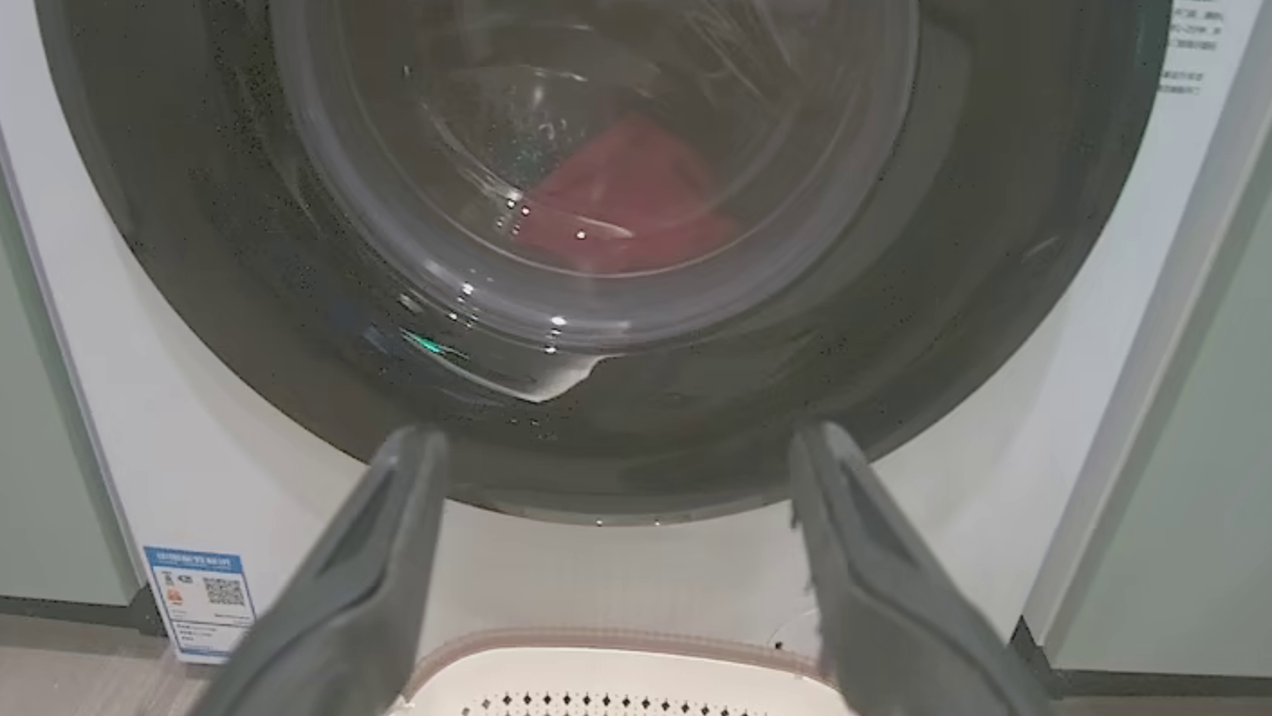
<question>Check whether the red clothes measures more than 25 cm from side to side.</question>
<answer>No.</answer>
<question>Estimate the real-world distance between the red clothes and the round black-rimmed door. Give it in centimeters. Tell me briefly.</question>
<answer>They're about 5.3 cm apart.</answer>
<question>Which is at a greater distance from the camera, the red clothes or the blue sticker? Tell me briefly.</question>
<answer>That would be the blue sticker.</answer>
<question>What's the depth of the round black-rimmed door in this frame, in centimeters? Tell me briefly.</question>
<answer>It's 44.4 cm away.</answer>
